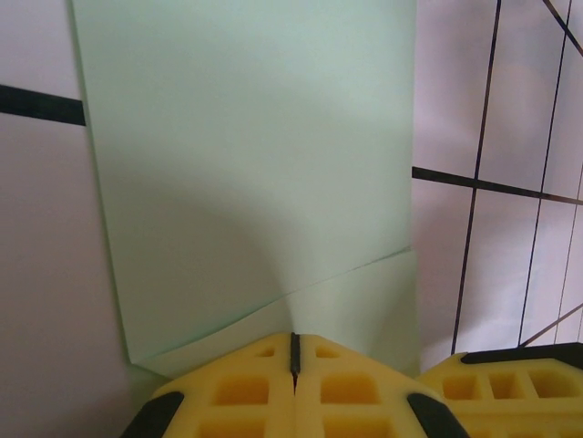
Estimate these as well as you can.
From where this photo was taken, how far away is pixel x=567, y=136 (centimetres)?
24.9 centimetres
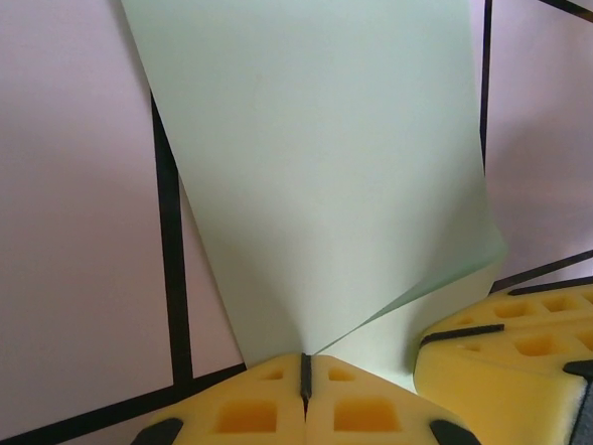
From where this photo was taken, how far away is pixel x=341, y=369 (centimetres)?
8.1 centimetres
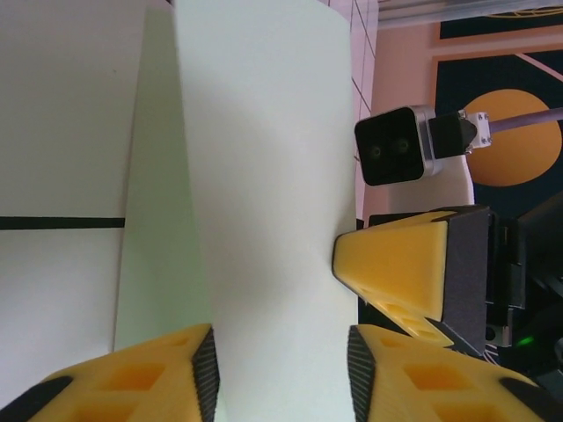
From where this photo was taken, how far away is pixel x=398, y=298 (centimetres)?
11.9 centimetres
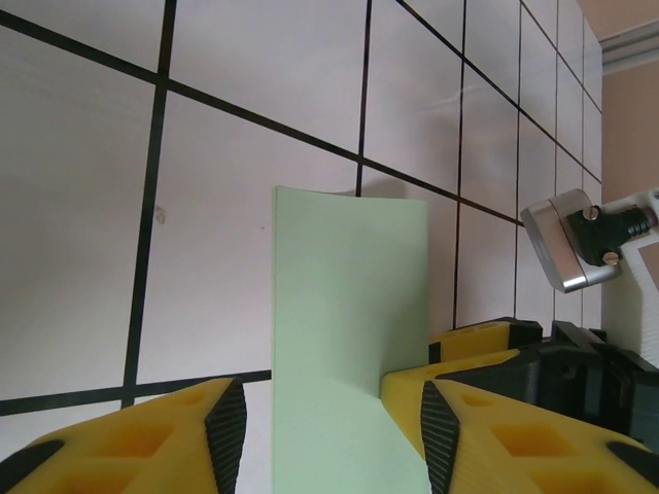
From where this photo was taken, how far away is pixel x=504, y=417 (centimetres)?
7.2 centimetres
